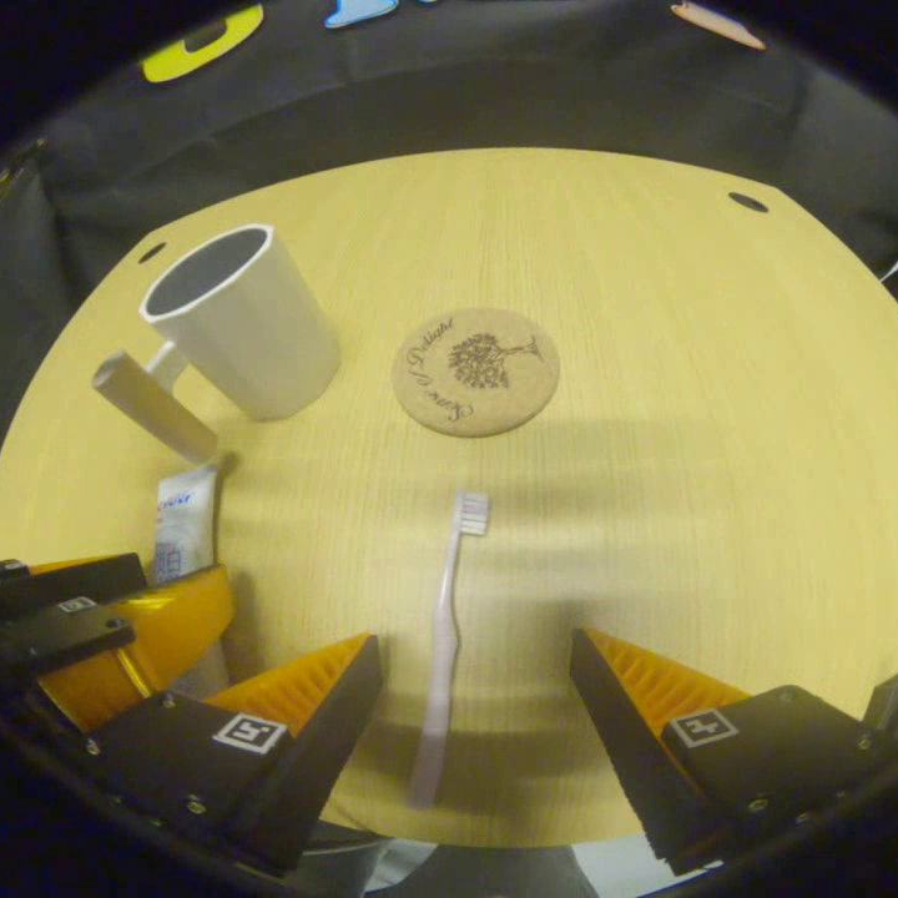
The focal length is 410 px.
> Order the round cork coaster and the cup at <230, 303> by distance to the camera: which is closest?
cup
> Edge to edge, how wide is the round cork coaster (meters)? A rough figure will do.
0.09
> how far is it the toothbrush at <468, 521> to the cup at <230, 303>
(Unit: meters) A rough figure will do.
0.14
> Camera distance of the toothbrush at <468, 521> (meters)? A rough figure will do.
0.17
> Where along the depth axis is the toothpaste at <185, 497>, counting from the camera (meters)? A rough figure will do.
0.18
